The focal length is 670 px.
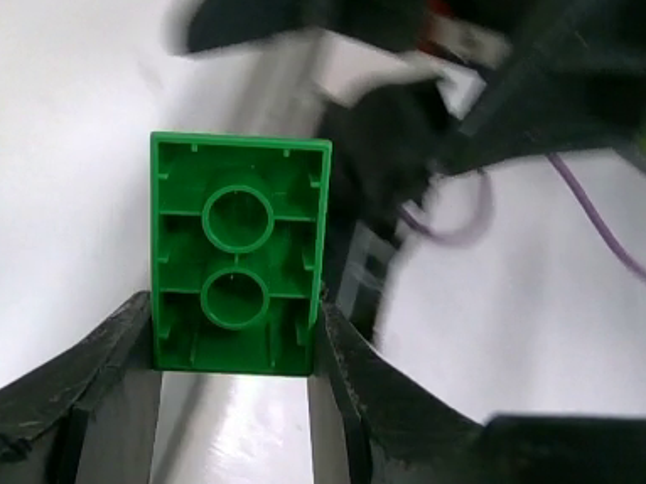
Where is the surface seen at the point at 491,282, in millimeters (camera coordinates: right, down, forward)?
(159, 38, 646)

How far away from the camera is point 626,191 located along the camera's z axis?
0.83 metres

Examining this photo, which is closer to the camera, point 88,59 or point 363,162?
point 363,162

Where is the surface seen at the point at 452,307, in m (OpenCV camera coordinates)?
(0.115, 0.059, 0.607)

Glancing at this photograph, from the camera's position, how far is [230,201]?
0.424 ft

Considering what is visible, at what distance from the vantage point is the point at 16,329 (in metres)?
0.40

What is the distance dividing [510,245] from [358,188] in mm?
255

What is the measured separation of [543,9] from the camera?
0.531 feet

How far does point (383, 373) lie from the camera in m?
0.10

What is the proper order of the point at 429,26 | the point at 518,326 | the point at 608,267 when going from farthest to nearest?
1. the point at 608,267
2. the point at 518,326
3. the point at 429,26

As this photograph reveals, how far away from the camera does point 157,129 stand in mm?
507

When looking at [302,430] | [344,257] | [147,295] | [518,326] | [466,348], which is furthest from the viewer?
[518,326]

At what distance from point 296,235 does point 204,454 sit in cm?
33.4

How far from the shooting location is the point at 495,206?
0.69 metres

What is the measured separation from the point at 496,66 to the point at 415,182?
0.29 meters

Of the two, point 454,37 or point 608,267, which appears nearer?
point 454,37

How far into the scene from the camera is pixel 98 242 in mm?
448

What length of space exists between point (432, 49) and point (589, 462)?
223 millimetres

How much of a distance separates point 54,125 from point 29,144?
2.5cm

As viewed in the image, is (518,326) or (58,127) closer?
(58,127)

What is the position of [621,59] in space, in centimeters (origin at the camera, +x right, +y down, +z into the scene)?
(7.9, -4.8, 18.2)

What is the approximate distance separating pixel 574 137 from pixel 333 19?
0.341 feet

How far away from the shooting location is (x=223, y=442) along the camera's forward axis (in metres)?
0.44
